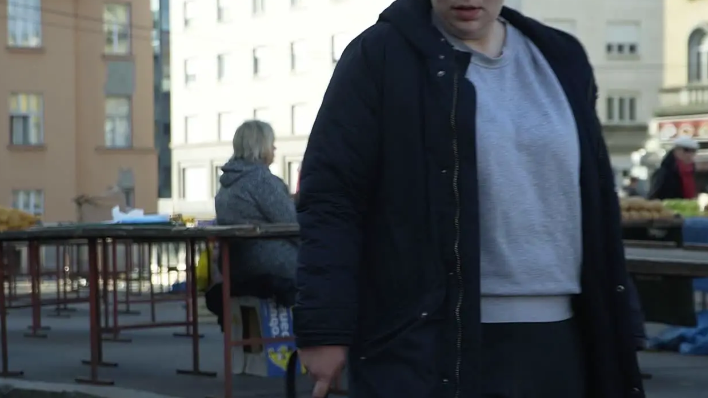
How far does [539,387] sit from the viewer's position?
341 cm

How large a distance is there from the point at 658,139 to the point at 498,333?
2138 inches

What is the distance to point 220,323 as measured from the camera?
9.39 meters

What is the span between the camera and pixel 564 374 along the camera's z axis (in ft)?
11.4

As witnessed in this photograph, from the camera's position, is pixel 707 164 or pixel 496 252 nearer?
pixel 496 252

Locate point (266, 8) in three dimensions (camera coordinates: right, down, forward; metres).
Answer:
(-3.68, -8.00, 66.83)

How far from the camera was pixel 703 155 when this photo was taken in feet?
175

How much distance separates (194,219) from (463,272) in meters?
14.2

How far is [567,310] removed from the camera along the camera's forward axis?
3.51 meters

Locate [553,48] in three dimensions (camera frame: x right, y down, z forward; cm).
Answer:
(46, -34, 364)

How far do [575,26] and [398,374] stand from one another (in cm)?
6185

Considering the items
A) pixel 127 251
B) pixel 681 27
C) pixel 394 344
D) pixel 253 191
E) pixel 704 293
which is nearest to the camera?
pixel 394 344

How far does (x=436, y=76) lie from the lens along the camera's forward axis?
133 inches

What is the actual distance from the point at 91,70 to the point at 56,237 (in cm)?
3692

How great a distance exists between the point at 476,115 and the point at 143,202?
44140 mm

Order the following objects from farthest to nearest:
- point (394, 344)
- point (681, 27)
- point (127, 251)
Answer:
point (681, 27), point (127, 251), point (394, 344)

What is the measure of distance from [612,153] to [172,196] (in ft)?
72.0

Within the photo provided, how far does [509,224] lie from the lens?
3409 mm

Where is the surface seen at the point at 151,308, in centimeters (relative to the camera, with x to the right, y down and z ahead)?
(-211, 114, 1655)

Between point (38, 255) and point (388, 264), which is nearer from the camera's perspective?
point (388, 264)

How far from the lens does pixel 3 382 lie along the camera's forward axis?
9300 millimetres

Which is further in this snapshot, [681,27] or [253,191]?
[681,27]

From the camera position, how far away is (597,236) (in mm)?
3510
